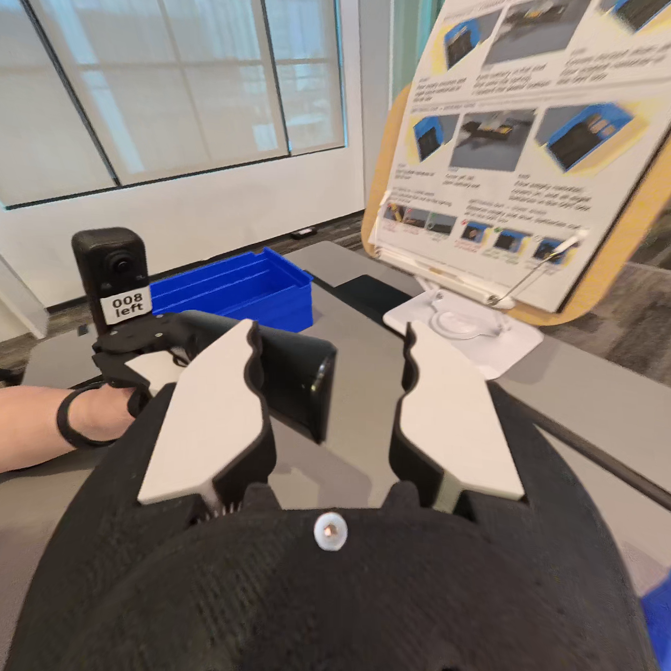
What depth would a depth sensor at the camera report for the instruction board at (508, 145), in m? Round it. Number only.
0.30
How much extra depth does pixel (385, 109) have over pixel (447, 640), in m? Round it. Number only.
2.76
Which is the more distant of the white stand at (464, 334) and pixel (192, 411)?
white stand at (464, 334)
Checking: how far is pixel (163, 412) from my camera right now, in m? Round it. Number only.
0.08
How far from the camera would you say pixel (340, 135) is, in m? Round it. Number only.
3.08
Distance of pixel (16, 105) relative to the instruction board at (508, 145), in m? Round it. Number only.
2.97
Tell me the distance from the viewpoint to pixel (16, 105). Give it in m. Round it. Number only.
1.80
